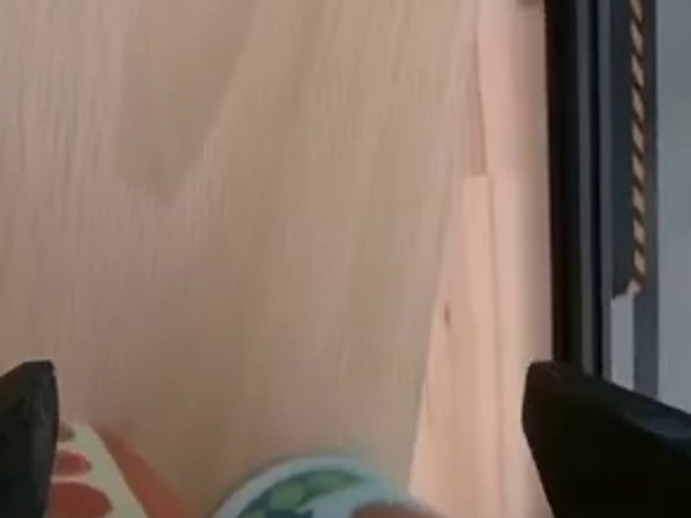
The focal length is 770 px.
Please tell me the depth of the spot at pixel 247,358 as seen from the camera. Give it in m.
0.164 m or so.
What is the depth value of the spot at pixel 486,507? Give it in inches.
Around 15.9 in.
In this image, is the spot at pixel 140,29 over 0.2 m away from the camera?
No.
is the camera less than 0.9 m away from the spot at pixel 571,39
Yes.
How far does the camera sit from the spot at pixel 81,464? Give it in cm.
It's about 13.3 cm away.
